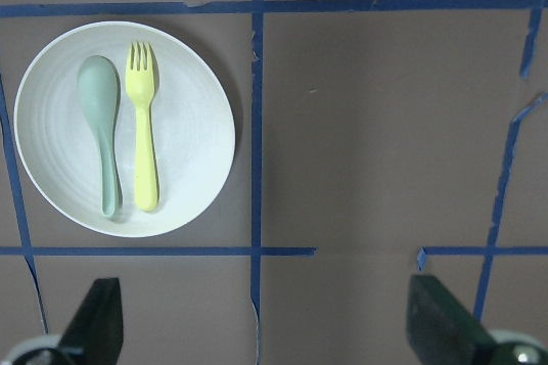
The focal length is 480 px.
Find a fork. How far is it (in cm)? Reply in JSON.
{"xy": [140, 78], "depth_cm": 41.9}
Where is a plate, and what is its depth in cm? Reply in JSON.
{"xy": [192, 113], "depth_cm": 44.4}
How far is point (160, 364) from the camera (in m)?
0.543
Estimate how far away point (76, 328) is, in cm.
11.3
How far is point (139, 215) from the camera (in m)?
0.471
